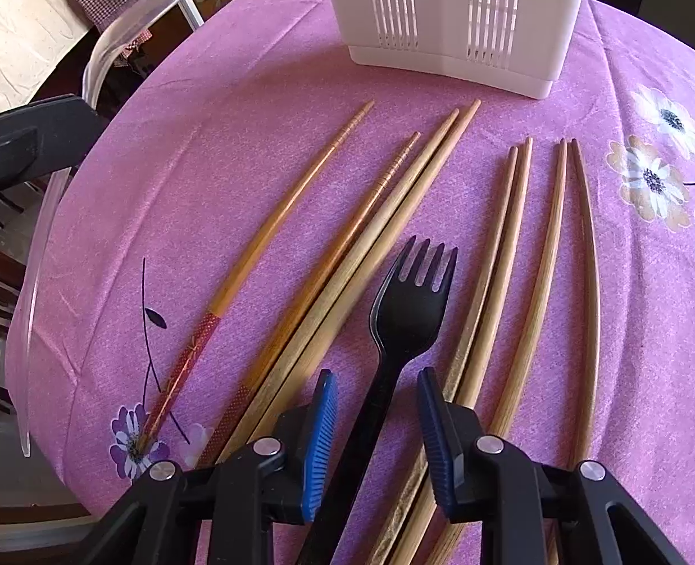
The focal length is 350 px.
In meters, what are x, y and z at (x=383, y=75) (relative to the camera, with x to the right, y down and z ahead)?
(0.021, -0.133, 0.192)

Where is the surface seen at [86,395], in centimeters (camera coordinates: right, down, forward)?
(-16.0, 6.5, 15.7)

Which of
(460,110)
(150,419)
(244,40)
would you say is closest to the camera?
(150,419)

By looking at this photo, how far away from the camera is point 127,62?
90.3 cm

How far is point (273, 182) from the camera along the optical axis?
175mm

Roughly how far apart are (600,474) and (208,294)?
16.9cm

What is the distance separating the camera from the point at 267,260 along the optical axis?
0.521 ft

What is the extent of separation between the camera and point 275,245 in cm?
16.1

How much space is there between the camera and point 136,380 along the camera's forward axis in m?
0.153

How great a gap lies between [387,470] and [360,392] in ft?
0.106

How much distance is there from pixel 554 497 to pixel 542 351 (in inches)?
2.84

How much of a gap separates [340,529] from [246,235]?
0.459 ft

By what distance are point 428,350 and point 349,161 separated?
10.2 centimetres

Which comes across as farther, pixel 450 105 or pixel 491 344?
pixel 450 105

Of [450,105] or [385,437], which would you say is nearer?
[385,437]

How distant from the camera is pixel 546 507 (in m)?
0.058

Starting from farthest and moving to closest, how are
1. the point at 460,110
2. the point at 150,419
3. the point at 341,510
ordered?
the point at 460,110
the point at 150,419
the point at 341,510

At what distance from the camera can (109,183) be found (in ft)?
0.714

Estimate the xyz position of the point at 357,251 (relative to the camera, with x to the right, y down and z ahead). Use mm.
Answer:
(4, -13, 147)

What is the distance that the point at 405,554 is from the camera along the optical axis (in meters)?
0.100

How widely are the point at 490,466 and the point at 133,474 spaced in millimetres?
171

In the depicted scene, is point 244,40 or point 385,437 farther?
point 244,40

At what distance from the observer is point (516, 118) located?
161 mm
